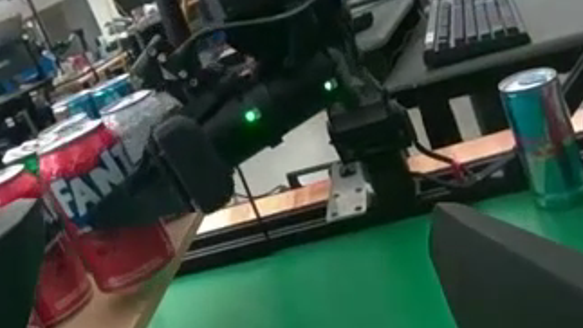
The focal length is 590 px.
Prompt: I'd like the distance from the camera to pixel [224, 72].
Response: Looks like 0.418 metres.

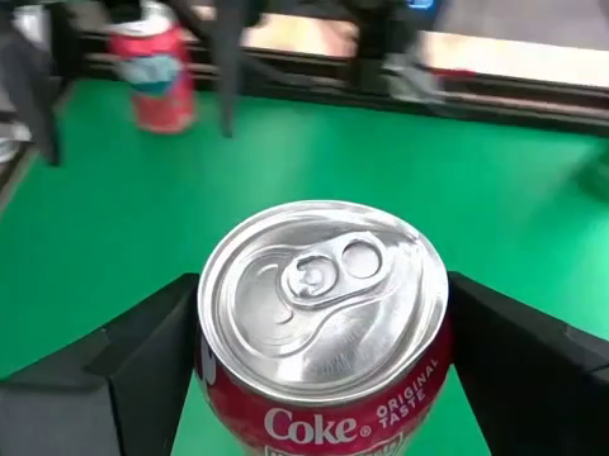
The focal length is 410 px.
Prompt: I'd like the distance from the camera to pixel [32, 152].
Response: Looks like 0.431 metres.

